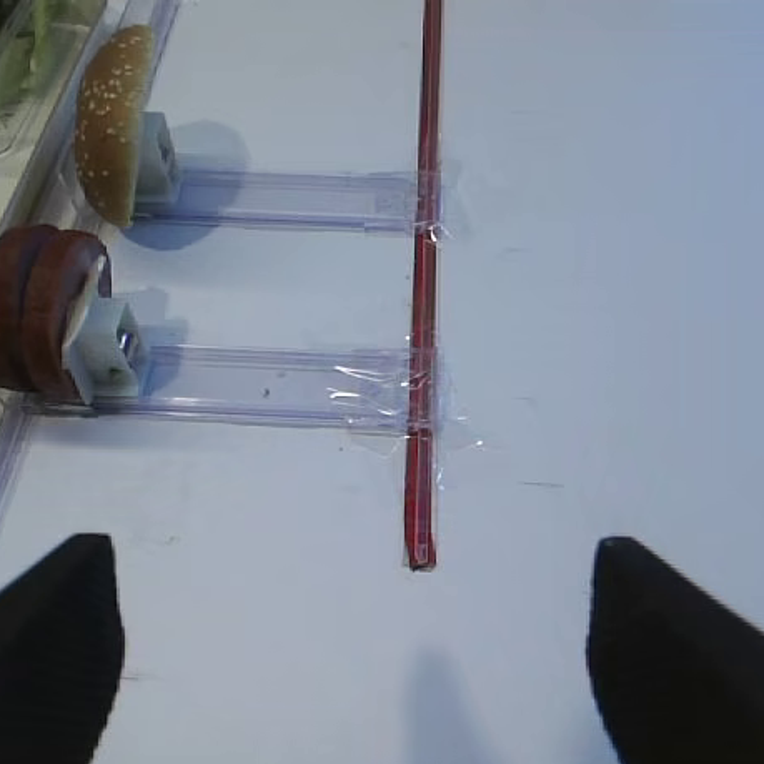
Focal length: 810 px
Relative to the jaws and in their own frame, the twin sesame bun at (110,120) is 9.7 cm left, 4.8 cm up and 24.7 cm forward.
The along-axis distance from the fingertips to the long red rod at (421,283) works out to 26.8 cm.
From the end effector fingertips to the thick dark brown-red meat patties at (45,312) it is 21.5 cm.
